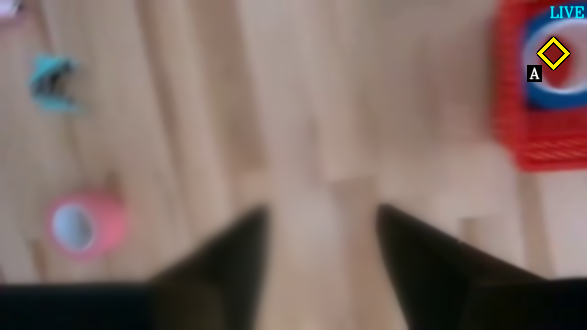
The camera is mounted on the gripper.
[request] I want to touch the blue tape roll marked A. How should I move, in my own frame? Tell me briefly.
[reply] 149mm right, 57mm up and 102mm forward to reach the blue tape roll marked A.
